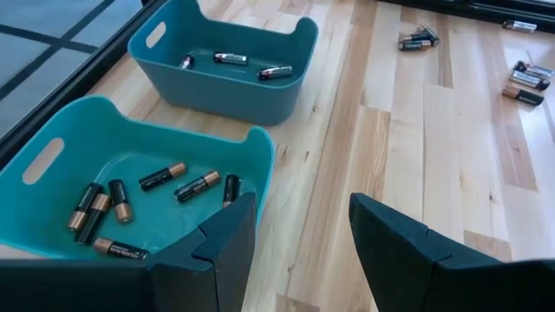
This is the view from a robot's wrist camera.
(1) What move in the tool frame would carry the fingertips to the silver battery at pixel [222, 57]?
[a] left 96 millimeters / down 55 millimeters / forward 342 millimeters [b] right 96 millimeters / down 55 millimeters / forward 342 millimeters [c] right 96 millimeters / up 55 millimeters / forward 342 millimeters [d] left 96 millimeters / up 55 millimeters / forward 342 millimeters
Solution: [d] left 96 millimeters / up 55 millimeters / forward 342 millimeters
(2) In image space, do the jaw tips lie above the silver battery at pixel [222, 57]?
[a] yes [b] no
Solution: [b] no
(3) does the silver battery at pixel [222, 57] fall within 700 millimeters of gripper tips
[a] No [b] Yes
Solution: [b] Yes
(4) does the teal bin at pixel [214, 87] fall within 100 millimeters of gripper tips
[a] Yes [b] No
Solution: [b] No
